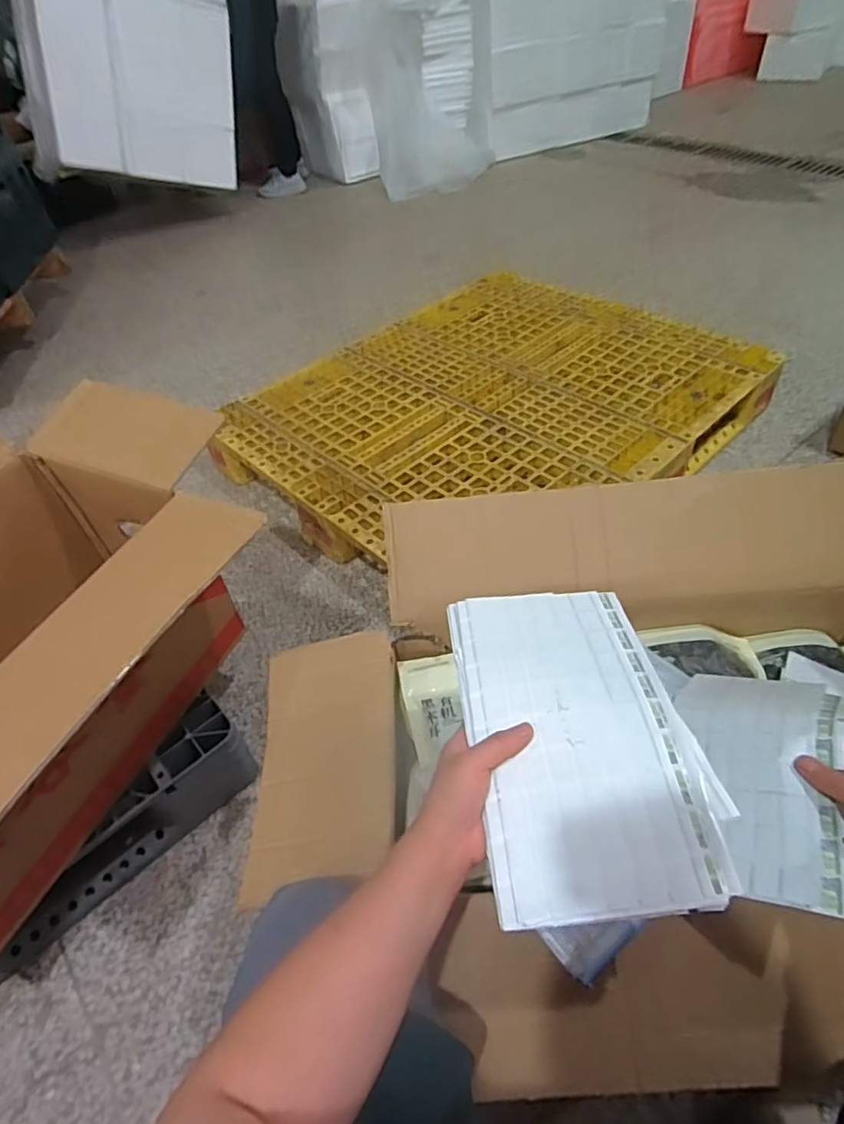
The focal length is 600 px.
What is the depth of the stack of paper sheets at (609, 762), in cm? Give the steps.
Edge pixels: (573, 594), (625, 918)
Physical span ≈ 26.4 cm
Span in the image = √((625 - 573)² + (918 - 594)²) = 328 px
Depth = focal length · physical span / span in the image = 600 · 26.4 / 328 = 48.3 cm
